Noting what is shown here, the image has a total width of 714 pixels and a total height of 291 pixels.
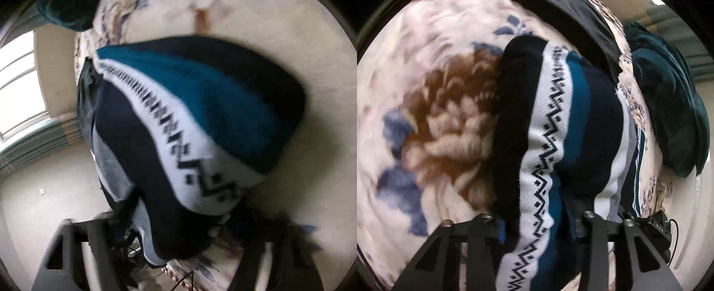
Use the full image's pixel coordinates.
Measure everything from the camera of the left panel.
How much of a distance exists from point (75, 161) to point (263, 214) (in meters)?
2.630

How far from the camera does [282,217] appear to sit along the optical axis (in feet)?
0.251

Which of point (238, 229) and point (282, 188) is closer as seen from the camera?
point (282, 188)

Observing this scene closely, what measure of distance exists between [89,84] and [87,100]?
0.226ft

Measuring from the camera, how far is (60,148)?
73.83 inches

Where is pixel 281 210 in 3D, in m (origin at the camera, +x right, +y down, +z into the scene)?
(0.081, 0.046, 0.076)

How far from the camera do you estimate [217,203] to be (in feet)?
0.254

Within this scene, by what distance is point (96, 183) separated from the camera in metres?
1.952

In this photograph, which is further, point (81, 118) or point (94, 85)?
point (81, 118)

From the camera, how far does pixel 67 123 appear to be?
169.3 cm

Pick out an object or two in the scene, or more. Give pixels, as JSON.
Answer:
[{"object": "window", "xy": [20, 89]}]

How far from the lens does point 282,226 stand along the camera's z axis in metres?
0.077

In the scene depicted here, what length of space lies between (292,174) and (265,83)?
0.059 metres

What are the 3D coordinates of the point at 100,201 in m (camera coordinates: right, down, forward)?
(-1.227, 0.792, 1.828)

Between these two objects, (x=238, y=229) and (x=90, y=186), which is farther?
(x=90, y=186)

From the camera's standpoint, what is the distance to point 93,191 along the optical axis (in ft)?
6.092

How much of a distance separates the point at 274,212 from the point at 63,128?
2606 mm

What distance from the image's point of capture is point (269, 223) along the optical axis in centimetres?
8.5
